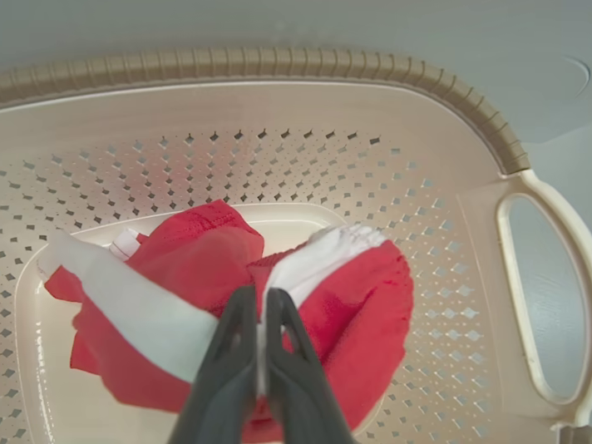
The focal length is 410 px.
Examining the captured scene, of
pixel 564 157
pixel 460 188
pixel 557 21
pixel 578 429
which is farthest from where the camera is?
pixel 564 157

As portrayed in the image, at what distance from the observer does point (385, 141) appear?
0.675ft

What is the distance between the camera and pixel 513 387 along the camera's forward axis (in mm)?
167

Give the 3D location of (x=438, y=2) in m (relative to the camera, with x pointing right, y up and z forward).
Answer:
(0.068, 0.104, 0.205)

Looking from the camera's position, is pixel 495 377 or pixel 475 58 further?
pixel 475 58

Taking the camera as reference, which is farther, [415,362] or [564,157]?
[564,157]

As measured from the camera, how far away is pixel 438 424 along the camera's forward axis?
0.624 ft

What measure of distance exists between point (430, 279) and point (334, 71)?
109 mm

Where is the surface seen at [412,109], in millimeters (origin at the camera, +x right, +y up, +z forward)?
(52, 49, 188)

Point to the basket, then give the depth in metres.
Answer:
[168, 64], 0.153 metres

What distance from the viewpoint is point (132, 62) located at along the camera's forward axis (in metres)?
0.150

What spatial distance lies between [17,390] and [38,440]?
32 mm

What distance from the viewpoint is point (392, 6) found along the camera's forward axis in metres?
0.202

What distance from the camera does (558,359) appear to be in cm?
35.4

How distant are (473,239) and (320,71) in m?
0.099

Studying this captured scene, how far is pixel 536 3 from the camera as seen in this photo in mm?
217

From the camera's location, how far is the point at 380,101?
19.3cm

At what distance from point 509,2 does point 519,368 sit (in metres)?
0.175
